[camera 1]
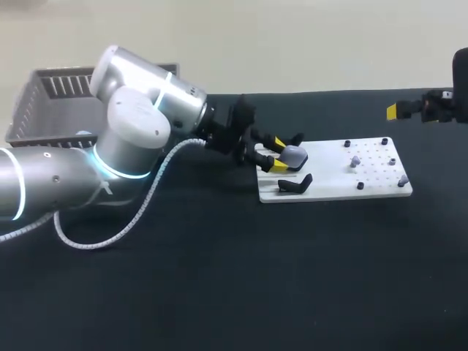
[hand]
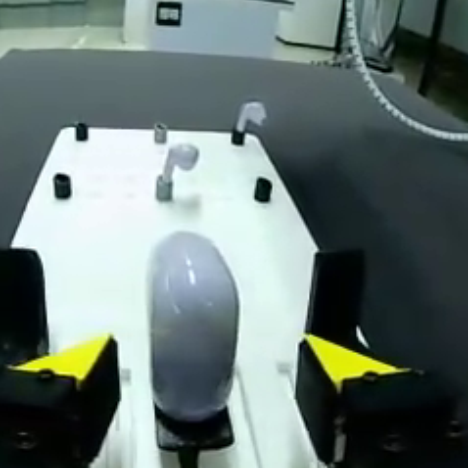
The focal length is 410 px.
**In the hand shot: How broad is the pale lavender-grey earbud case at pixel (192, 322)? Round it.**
Something like 2cm.

